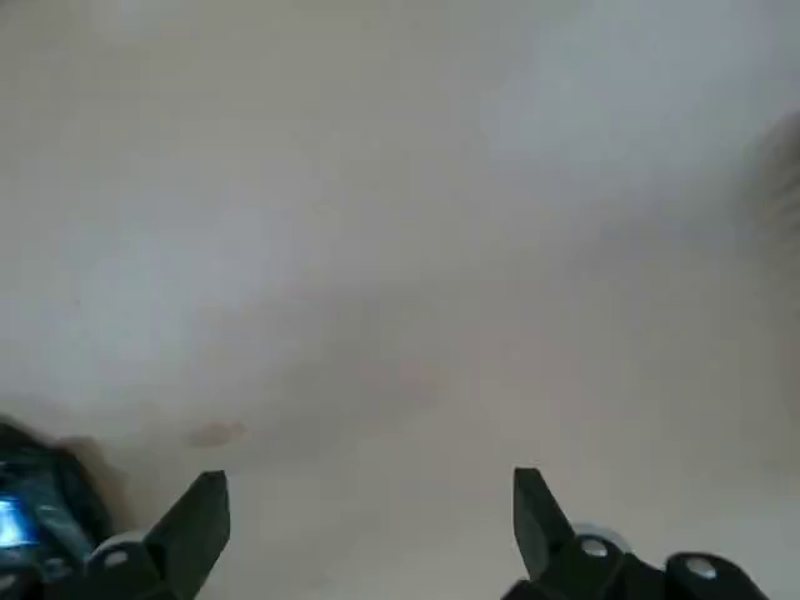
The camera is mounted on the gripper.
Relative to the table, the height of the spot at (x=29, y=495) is 55 mm.
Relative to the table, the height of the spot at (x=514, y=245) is 0 mm.
